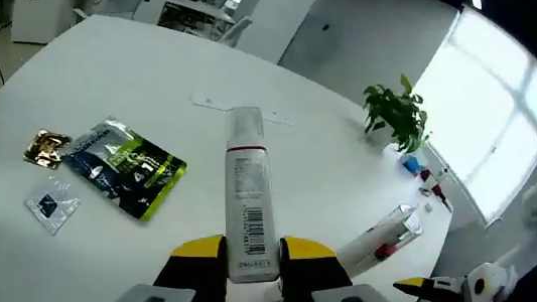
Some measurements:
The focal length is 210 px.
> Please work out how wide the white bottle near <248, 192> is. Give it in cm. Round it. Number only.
3
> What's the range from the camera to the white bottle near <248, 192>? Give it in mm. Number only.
119
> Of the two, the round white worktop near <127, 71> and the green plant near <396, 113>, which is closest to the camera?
round white worktop
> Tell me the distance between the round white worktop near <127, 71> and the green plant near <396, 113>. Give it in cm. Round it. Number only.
99
